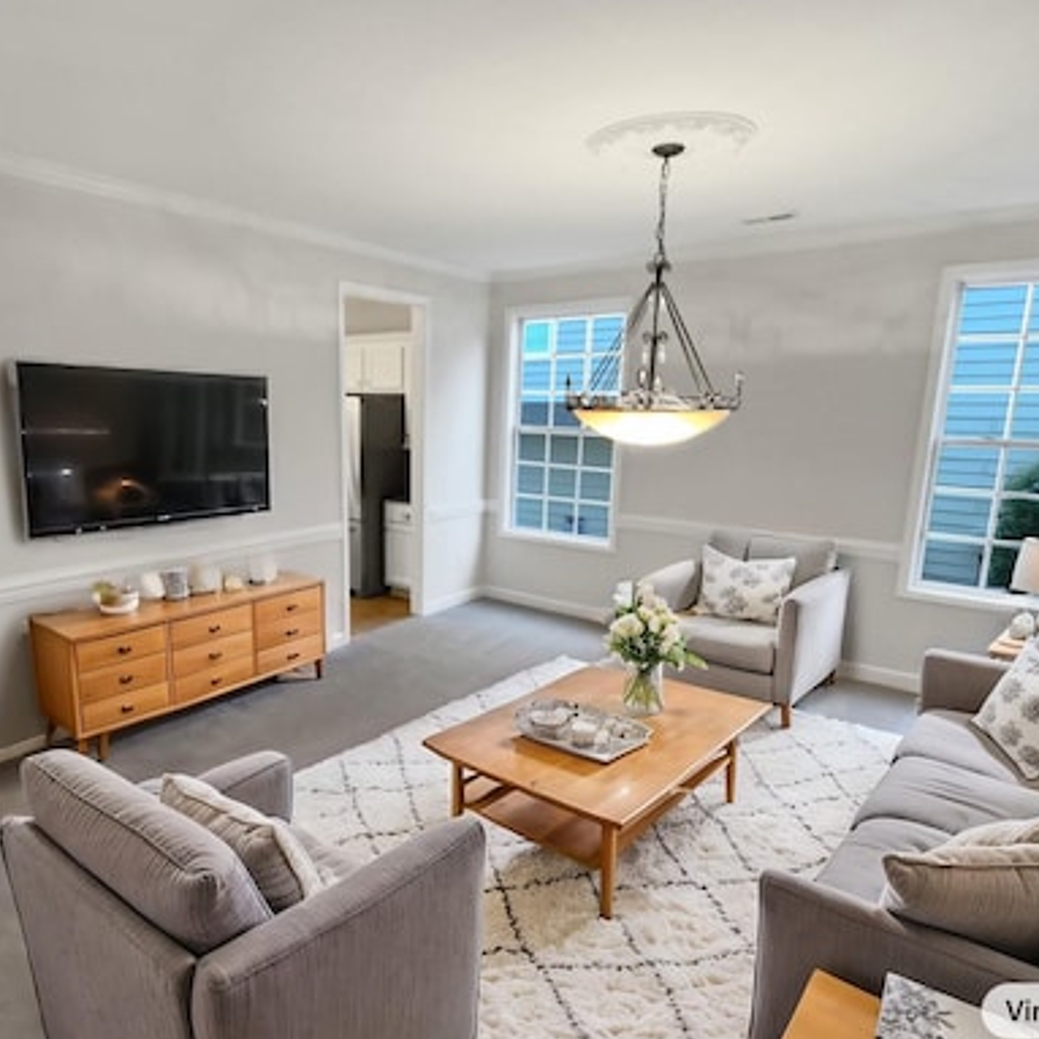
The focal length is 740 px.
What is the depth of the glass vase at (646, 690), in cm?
291.8
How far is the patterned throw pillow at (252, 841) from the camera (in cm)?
145.7
